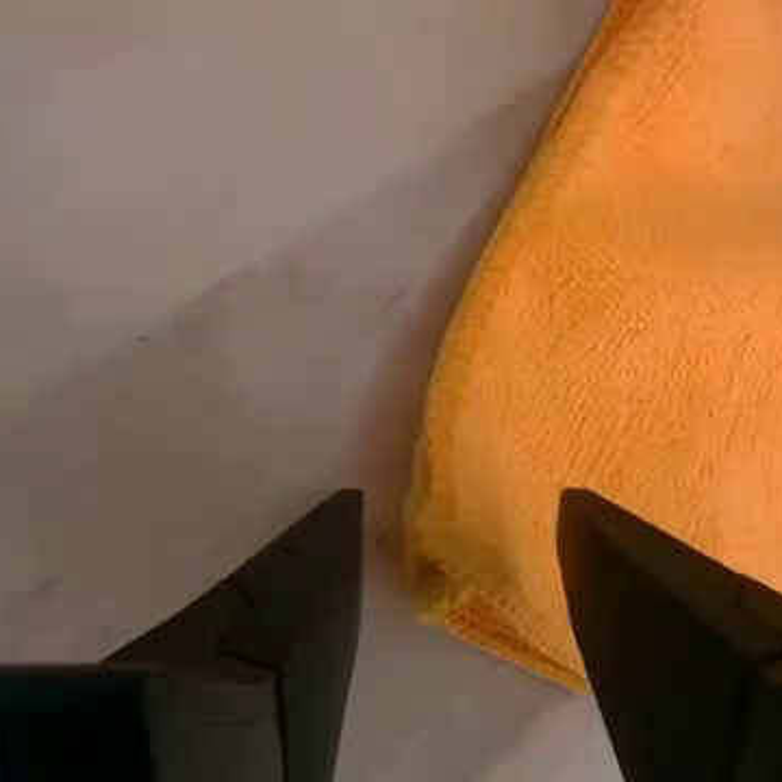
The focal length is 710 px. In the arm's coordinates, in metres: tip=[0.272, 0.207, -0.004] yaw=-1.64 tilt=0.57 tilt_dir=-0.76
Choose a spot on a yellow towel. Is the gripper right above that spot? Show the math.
Yellow towel: at (774, 346)
Going straight down, the gripper lands at: (446, 509)
Gap right in the picture ≈ 0.077 m
Gap up in the picture ≈ 0.032 m
Picture right, in the arm's axes = (cos(yaw), sin(yaw)) = (cos(-1.64), sin(-1.64)) = (-0.069, -0.998)
Picture up, in the arm's axes = (-sin(yaw), cos(yaw)) = (0.998, -0.069)
Move = gap right * picture right + gap up * picture up = 0.077 * (-0.069, -0.998) + 0.032 * (0.998, -0.069) = (0.027, -0.079) m
Goal = tip + move = (0.272, 0.207) + (0.027, -0.079) = (0.299, 0.128) m
Length of the move = sqrt(0.027^2 + (-0.079)^2) = 0.083 m
Lined up (within 0.02 m)? 0.083 >= 0.02, so no
